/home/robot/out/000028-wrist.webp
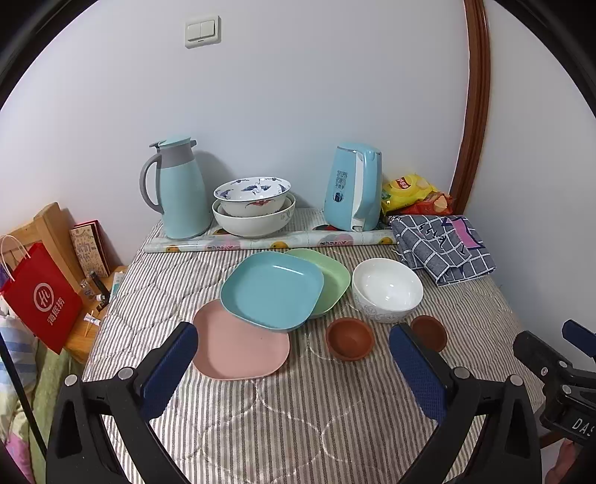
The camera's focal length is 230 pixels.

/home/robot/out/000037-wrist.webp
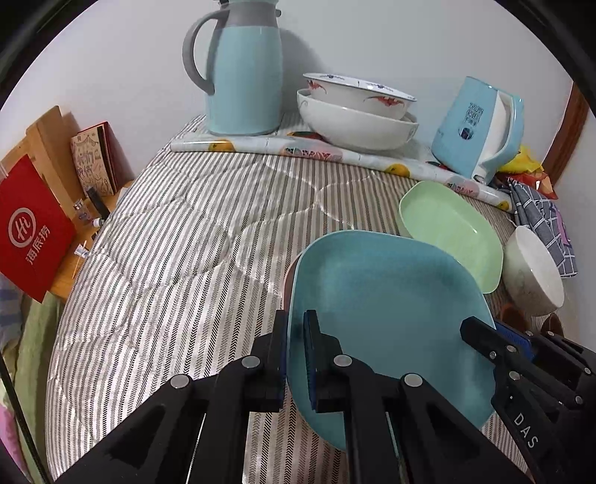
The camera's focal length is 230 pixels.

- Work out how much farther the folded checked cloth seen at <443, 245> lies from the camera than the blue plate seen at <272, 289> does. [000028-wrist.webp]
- About 0.099 meters.
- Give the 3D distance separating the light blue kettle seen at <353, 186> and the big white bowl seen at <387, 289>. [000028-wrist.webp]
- About 0.236 meters.
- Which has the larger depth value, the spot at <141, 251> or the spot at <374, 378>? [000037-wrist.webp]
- It would be the spot at <141, 251>.
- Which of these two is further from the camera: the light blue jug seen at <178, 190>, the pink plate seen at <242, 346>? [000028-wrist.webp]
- That would be the light blue jug.
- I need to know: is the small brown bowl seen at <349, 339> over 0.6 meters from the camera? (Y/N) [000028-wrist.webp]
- N
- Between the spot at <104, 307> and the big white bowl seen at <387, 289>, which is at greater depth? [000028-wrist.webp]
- It's the spot at <104, 307>.
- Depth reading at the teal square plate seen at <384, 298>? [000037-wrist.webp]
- Its depth is about 0.154 meters.
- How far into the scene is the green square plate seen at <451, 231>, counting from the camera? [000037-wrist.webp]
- Roughly 0.240 meters.
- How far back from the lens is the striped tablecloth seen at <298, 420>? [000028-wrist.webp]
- It's 0.237 meters away.
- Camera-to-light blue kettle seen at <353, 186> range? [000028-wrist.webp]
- Looks like 0.478 meters.
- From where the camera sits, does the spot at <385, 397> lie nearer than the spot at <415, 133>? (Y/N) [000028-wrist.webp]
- Y
